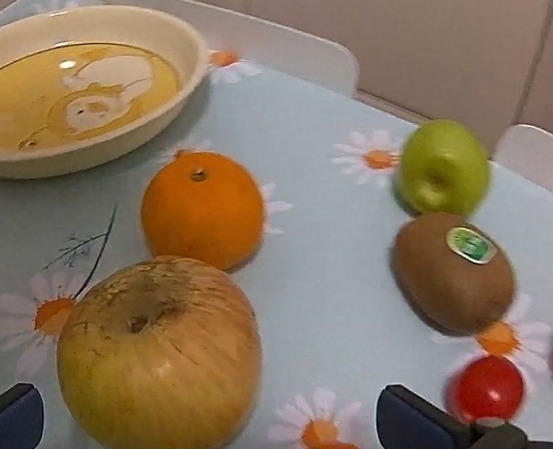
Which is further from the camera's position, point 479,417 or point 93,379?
point 479,417

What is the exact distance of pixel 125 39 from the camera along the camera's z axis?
0.394 meters

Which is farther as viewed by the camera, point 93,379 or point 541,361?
point 541,361

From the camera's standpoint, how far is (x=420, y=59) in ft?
4.042

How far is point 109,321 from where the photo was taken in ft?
0.551

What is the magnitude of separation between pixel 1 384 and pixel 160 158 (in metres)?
0.162

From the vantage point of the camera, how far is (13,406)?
10.5 cm

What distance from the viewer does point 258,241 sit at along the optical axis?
0.272m

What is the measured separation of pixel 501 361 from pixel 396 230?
0.100 m

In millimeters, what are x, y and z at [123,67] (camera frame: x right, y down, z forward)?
(-109, -117, 375)

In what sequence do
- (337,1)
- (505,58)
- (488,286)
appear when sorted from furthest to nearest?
(337,1) → (505,58) → (488,286)

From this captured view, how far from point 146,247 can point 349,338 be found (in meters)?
0.109

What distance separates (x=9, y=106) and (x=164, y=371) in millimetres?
271

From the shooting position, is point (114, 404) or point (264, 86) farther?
point (264, 86)

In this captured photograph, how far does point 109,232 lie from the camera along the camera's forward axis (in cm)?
27.0

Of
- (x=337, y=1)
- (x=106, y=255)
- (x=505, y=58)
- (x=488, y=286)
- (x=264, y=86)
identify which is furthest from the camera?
(x=337, y=1)

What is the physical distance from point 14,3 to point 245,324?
1.180 ft

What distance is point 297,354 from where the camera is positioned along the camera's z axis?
22.8 centimetres

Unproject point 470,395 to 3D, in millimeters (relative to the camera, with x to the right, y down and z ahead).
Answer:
(79, 66, 198)

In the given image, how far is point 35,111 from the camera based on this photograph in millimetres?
335

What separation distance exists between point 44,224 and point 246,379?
0.163 meters

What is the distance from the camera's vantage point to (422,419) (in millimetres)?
112

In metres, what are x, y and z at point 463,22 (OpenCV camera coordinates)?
(0.429, -0.453, 1.110)
